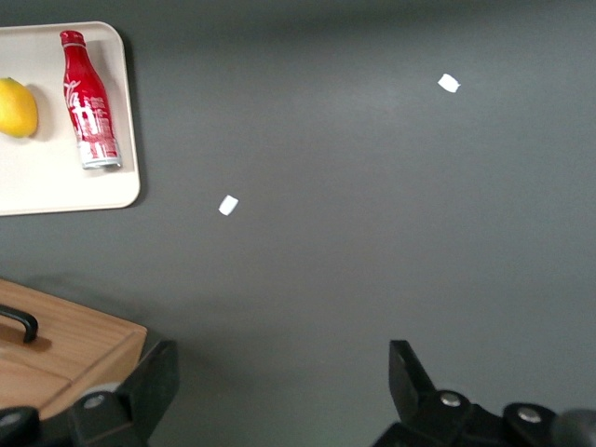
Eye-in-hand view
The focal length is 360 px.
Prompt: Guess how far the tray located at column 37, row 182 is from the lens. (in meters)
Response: 0.545 meters.

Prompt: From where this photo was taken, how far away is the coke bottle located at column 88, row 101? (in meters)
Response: 0.496 meters.

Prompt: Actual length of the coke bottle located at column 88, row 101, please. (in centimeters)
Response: 18.8 centimeters.

